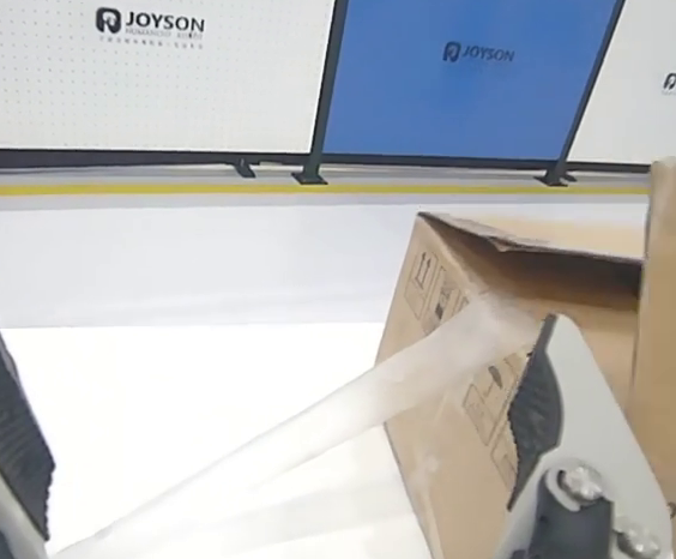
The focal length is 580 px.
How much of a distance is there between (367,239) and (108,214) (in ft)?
3.17

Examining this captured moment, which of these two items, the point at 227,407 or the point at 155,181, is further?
the point at 155,181

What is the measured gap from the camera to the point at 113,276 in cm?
167.0

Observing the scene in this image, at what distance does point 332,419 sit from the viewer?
301mm

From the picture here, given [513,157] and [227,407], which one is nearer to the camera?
[227,407]

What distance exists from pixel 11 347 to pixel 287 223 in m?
1.79

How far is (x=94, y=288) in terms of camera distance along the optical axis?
5.234 ft

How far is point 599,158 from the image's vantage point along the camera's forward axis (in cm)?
322.2

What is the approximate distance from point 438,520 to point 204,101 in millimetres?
2214

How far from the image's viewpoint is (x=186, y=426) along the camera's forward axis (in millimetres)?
417

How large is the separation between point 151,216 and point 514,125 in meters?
1.84

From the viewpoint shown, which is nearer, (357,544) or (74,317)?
(357,544)

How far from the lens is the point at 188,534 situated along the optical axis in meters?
0.34

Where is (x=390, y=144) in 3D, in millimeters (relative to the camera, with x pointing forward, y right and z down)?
(2748, 240, -630)

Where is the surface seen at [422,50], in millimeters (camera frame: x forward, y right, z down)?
(2551, 360, -987)

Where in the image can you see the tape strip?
(261, 452)

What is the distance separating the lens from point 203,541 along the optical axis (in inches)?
13.38

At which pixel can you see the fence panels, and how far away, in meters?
(131, 18), 2.011 meters

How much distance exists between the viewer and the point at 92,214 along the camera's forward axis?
1.98 meters
